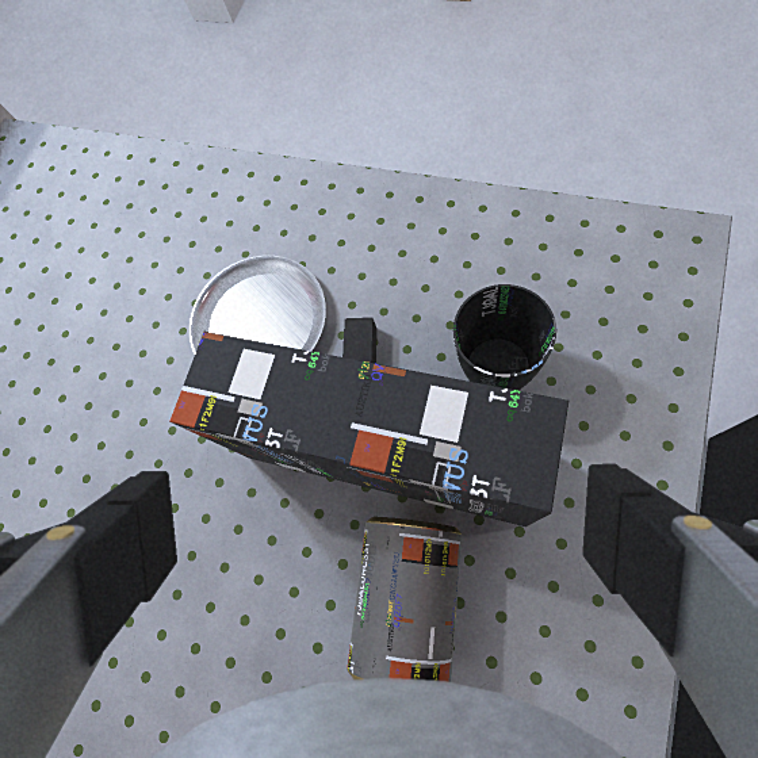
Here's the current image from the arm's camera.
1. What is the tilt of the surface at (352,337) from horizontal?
about 0 degrees
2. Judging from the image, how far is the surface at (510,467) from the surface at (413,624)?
about 13.1 cm
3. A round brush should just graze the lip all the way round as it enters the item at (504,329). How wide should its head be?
about 7.3 cm
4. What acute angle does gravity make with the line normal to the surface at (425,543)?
about 21 degrees
